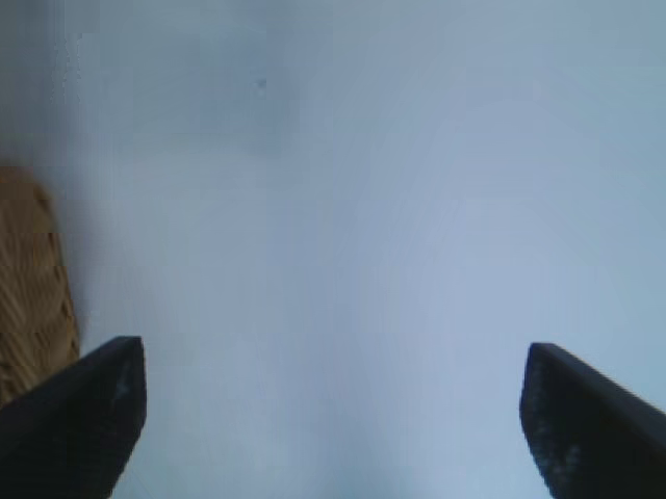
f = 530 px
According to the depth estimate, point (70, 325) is 29 cm from the camera.
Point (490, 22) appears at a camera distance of 28 cm.
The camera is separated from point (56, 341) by 27 cm.
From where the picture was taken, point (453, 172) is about 29 cm away.
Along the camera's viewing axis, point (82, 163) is 29 cm out.
